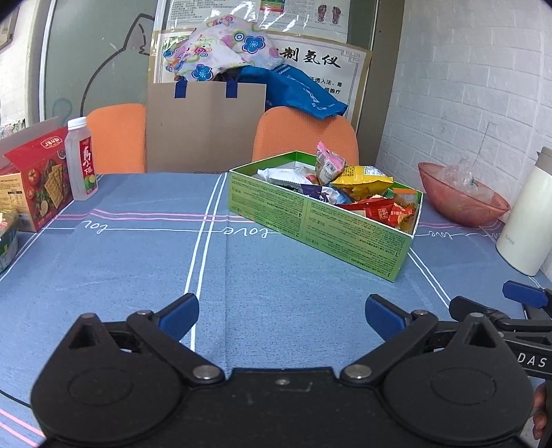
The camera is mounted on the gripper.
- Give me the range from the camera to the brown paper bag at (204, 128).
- about 772 mm
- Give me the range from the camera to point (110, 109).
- about 724 mm
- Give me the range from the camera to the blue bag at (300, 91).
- about 720 mm
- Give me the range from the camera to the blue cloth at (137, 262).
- about 271 mm
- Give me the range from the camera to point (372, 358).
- about 66 mm
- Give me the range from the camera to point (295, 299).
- about 259 mm
